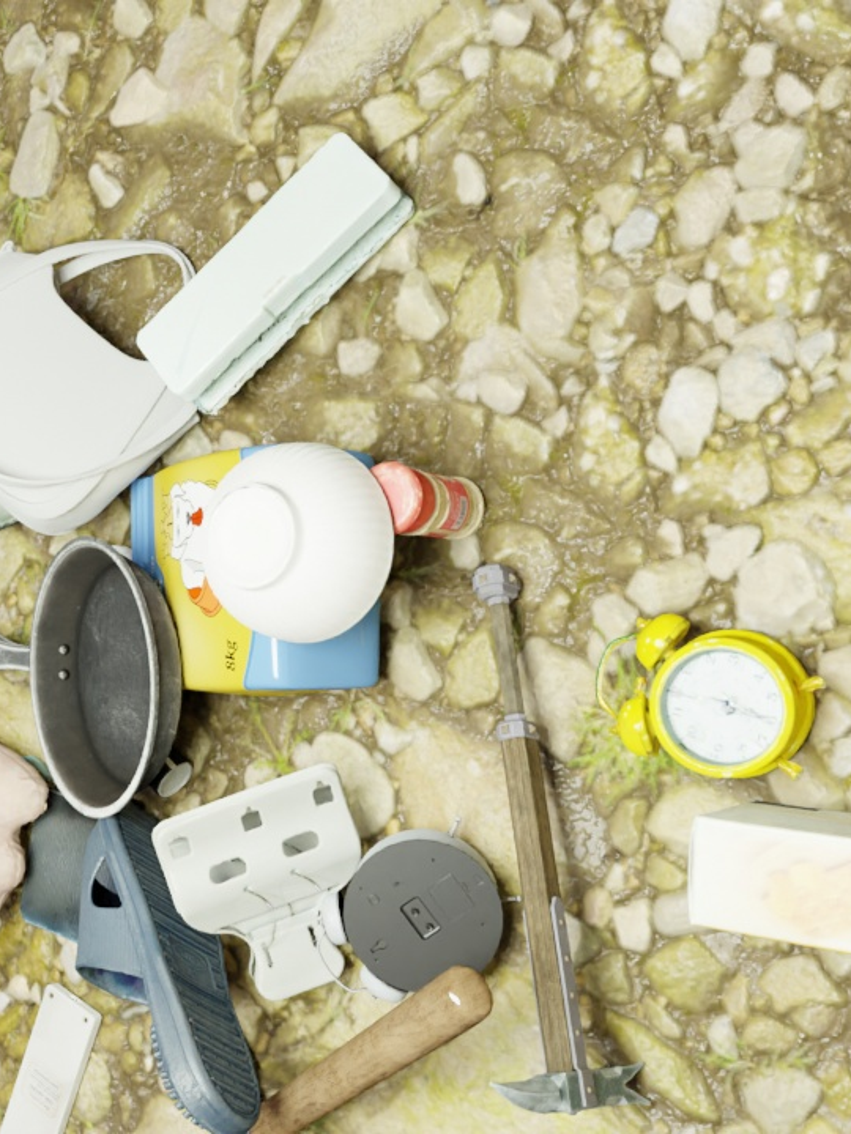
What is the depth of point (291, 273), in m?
0.925
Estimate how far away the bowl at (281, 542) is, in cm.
82.3
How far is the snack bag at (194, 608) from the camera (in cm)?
96.7
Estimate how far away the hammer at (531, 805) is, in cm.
82.9
